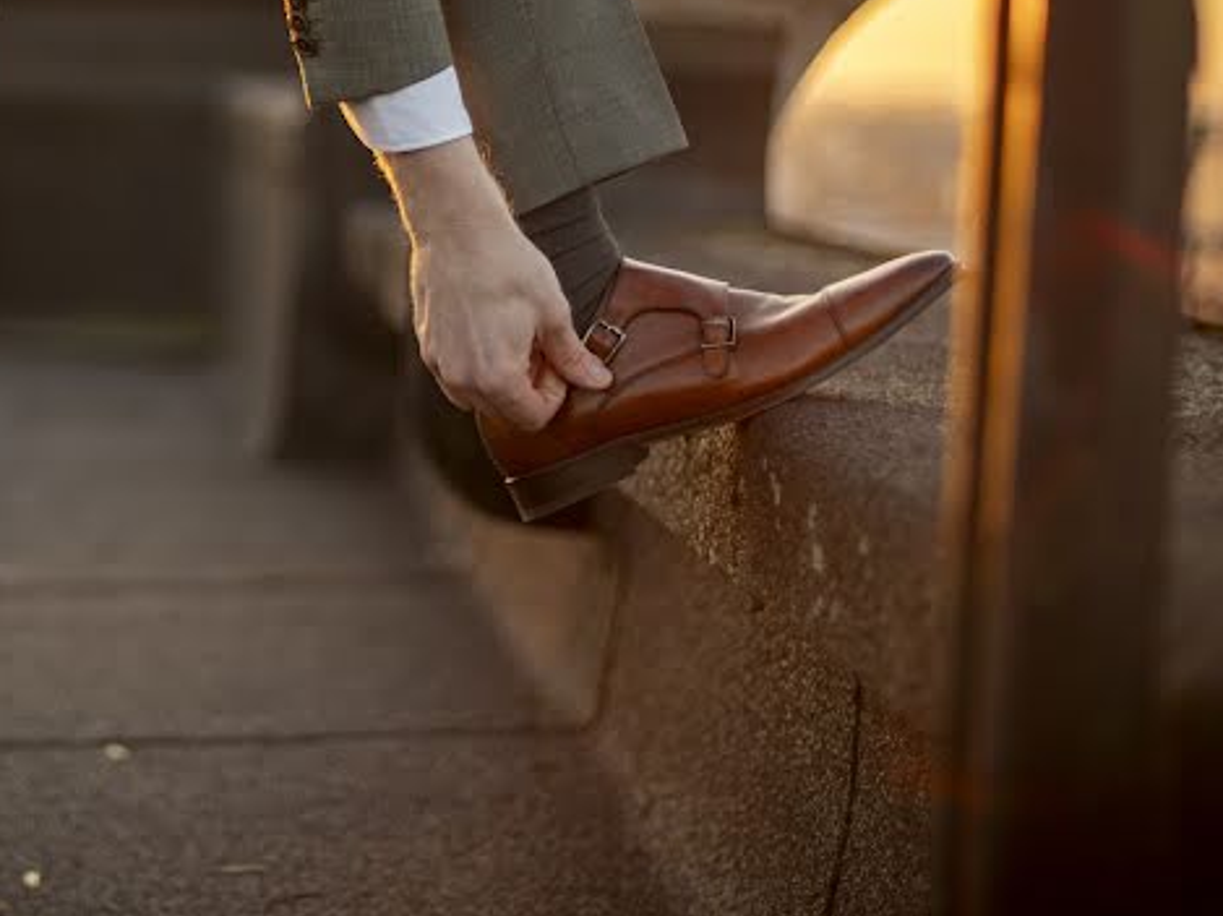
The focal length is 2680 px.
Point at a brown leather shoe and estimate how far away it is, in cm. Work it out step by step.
Position in the image: (700, 366)
Endpoints: (496, 460), (950, 257)
Size in pixels = sqrt((950 - 496)^2 + (460 - 257)^2) = 497 px
Actual size: about 29.9 cm
Distance = focal length * actual size / size in pixels = 2680 * 29.9 / 497 = 161.2 cm
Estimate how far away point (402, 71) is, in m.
1.495
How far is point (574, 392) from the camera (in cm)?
161.4
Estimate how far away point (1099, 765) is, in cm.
109.6
